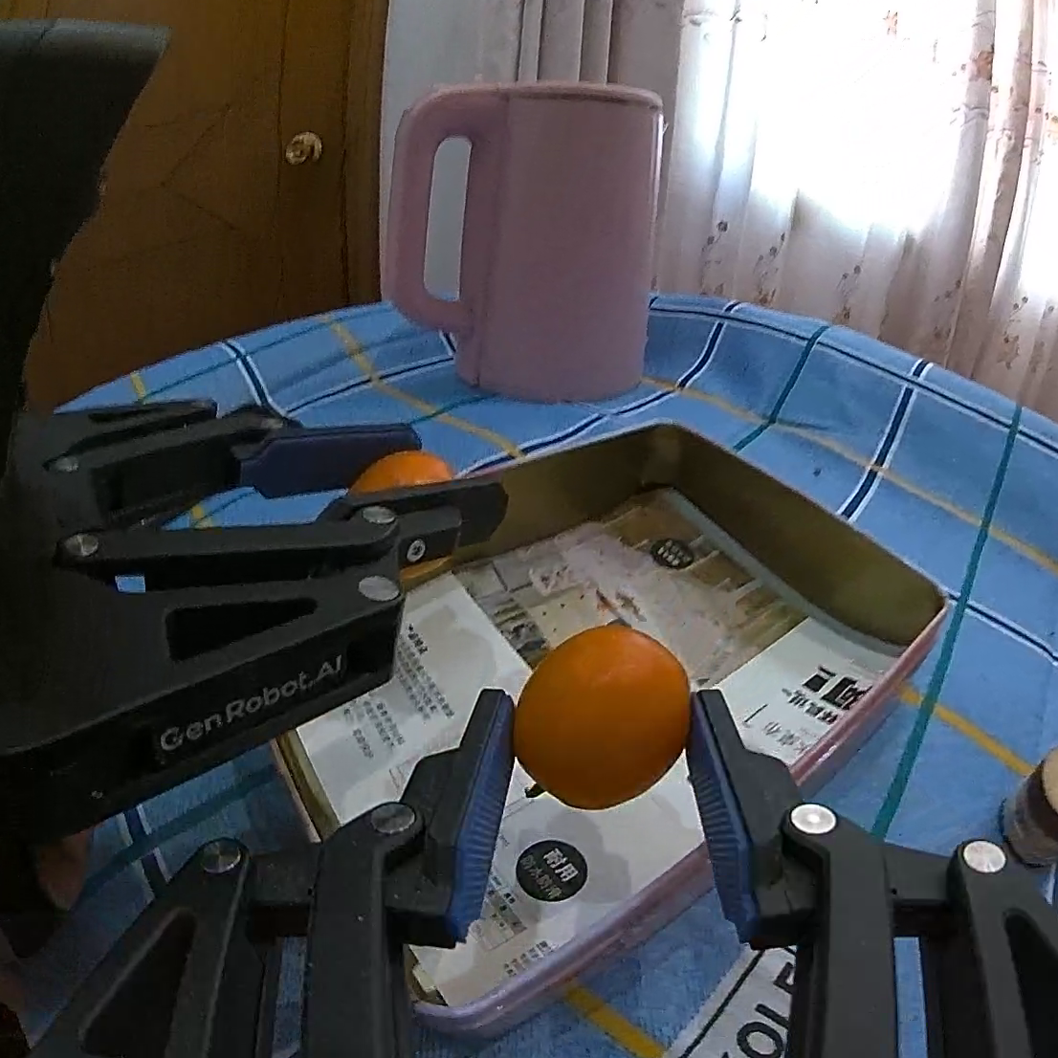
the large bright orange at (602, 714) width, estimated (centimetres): 3.3
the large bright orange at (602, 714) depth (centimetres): 10.8
